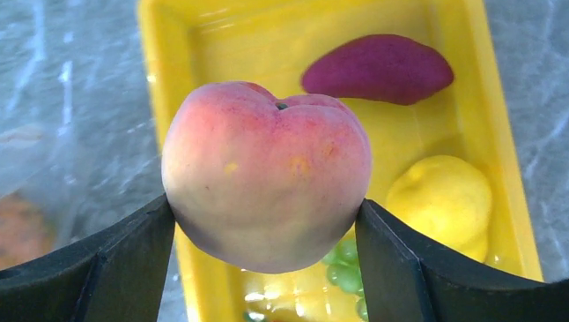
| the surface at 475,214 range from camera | 0.251 m. |
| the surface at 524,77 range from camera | 0.308 m. |
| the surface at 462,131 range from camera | 0.309 m. |
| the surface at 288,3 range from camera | 0.337 m. |
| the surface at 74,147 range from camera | 0.373 m. |
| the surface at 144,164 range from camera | 0.361 m. |
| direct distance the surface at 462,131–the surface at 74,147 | 0.357 m. |
